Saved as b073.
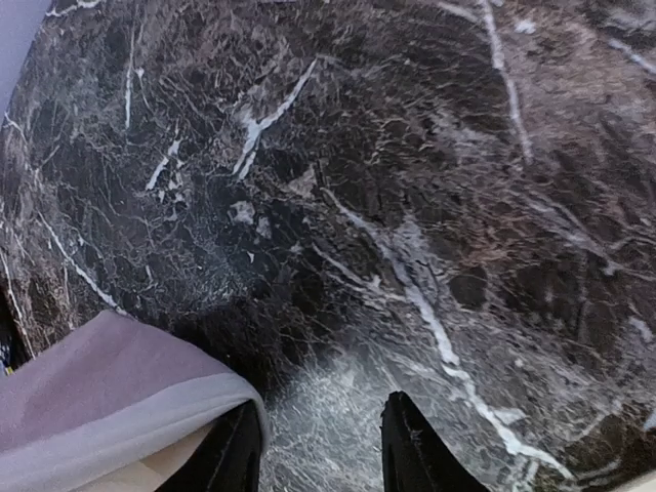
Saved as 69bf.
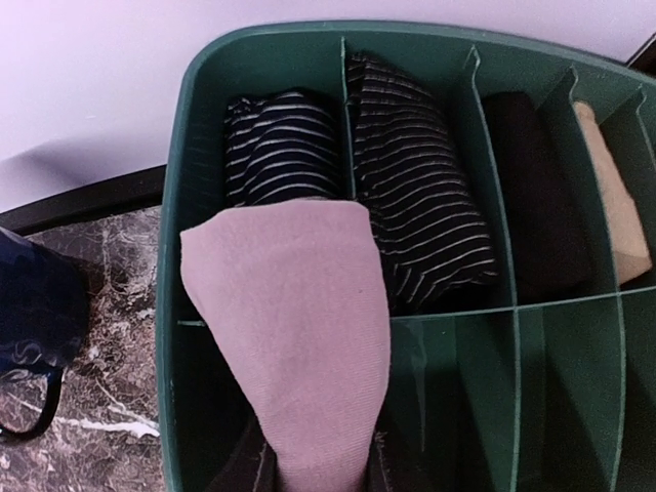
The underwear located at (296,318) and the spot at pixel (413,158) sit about 8.6 centimeters from each other.
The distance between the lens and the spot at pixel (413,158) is 13.1 centimeters.
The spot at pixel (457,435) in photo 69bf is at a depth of 16.3 centimeters.
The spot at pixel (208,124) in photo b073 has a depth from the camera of 18.1 centimeters.
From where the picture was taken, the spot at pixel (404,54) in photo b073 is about 13.7 centimeters away.
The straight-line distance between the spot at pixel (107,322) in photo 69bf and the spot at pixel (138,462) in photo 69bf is 8.8 centimeters.
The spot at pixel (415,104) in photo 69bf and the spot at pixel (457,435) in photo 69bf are 17.0 centimeters apart.
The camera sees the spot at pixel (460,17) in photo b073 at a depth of 12.5 centimeters.
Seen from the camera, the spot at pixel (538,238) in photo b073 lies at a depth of 11.8 centimeters.
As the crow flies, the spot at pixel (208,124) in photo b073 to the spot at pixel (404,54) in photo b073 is 11.0 centimeters.
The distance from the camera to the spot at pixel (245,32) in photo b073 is 17.0 centimeters.
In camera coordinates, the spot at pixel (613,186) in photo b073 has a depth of 10.4 centimeters.
